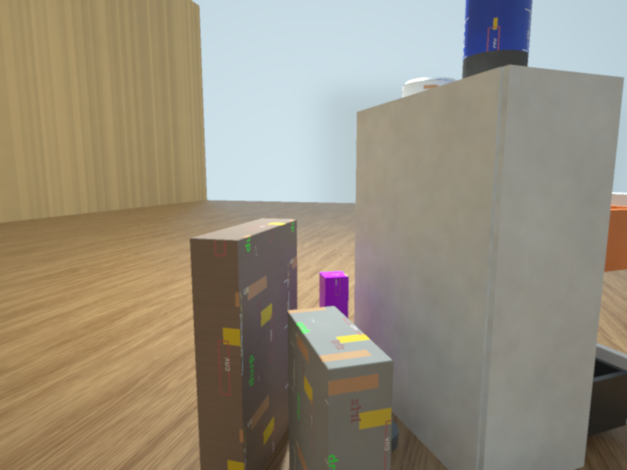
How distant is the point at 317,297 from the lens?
4.049 feet

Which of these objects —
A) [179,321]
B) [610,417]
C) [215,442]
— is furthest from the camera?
[179,321]

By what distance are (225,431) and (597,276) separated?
0.459 m

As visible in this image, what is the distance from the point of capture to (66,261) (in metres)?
1.746

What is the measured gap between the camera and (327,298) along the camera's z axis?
2.202ft

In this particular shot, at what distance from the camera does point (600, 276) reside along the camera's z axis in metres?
0.484

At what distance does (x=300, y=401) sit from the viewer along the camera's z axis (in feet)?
1.464

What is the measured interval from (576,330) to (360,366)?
0.971 ft

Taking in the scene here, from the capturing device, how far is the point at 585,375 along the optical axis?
50.0cm

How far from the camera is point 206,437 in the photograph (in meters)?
0.466

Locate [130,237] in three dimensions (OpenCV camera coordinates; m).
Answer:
(-1.047, 0.016, 2.379)

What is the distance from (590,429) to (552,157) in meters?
0.382

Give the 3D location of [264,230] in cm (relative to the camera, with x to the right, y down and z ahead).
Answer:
(-5.8, -0.5, 49.1)

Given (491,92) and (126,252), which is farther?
(126,252)

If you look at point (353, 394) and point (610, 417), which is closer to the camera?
point (353, 394)

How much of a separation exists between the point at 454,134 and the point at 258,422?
40.7 centimetres

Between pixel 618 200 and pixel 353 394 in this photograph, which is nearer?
pixel 353 394

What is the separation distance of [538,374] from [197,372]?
383 mm

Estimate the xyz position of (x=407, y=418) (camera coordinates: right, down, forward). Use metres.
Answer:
(0.136, 0.266, 0.602)

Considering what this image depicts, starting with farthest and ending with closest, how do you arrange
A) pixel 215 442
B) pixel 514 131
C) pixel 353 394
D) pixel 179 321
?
pixel 179 321, pixel 215 442, pixel 514 131, pixel 353 394

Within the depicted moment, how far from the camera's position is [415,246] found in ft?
1.833

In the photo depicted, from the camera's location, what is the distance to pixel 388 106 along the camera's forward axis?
607 mm

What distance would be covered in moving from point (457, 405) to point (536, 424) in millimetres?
90
